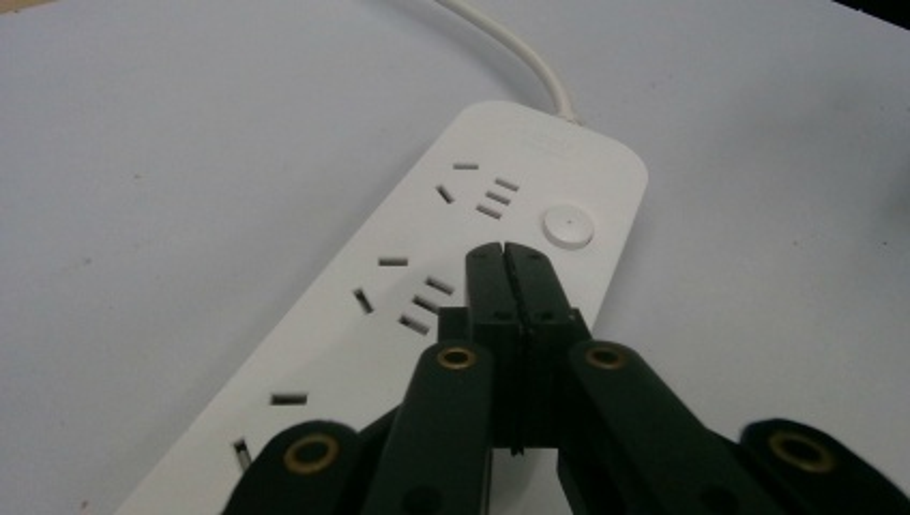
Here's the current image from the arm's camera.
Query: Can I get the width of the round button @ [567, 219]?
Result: 0.6 inches.
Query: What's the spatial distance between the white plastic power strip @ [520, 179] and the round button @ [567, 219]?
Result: 0.8 inches.
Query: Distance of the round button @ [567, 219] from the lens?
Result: 5.2 inches.
